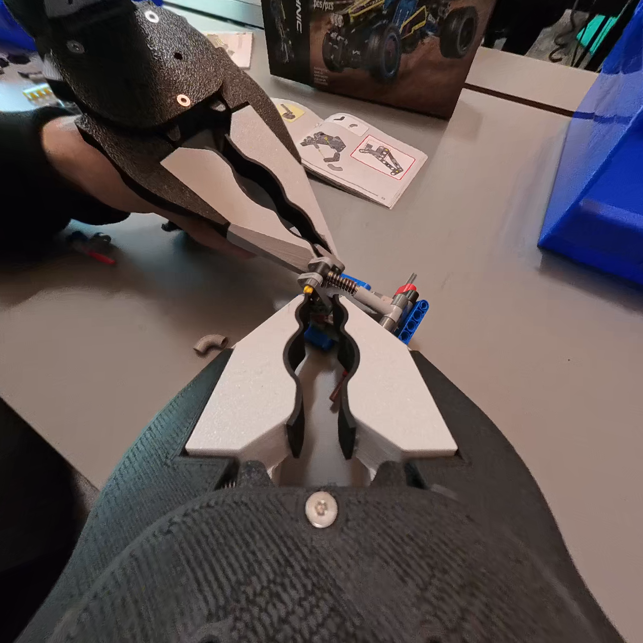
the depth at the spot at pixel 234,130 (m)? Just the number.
0.143

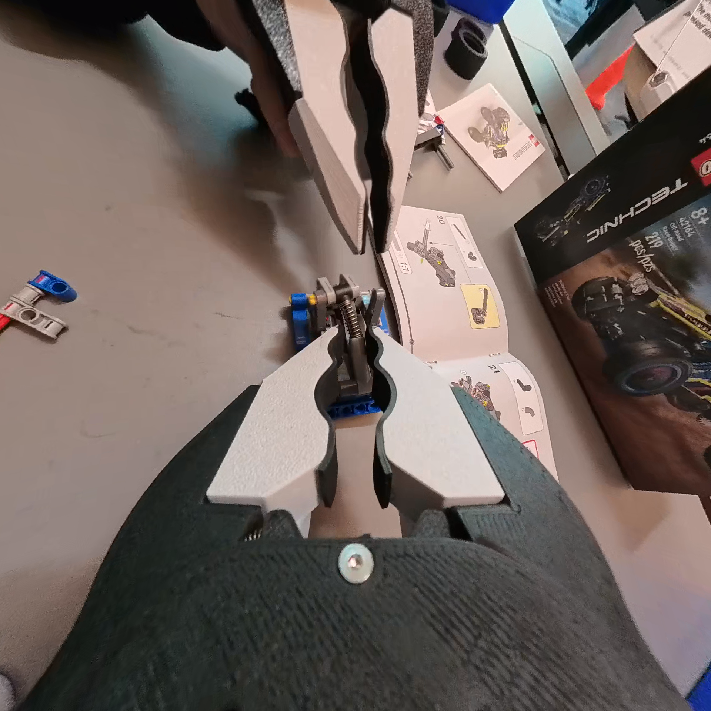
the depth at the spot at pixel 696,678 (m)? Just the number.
0.219

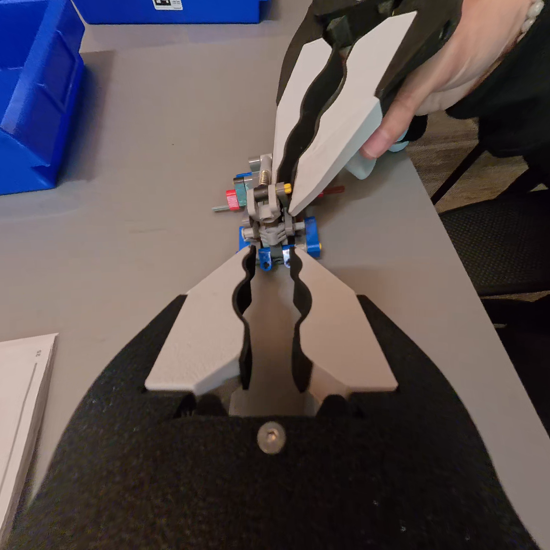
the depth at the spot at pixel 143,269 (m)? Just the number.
0.174

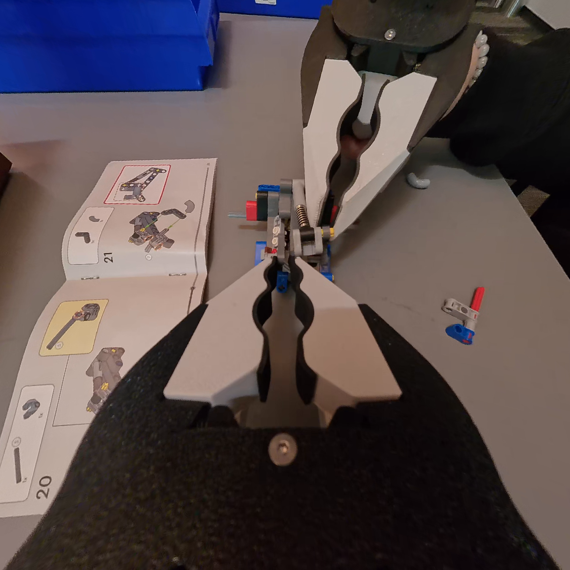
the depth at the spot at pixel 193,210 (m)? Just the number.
0.202

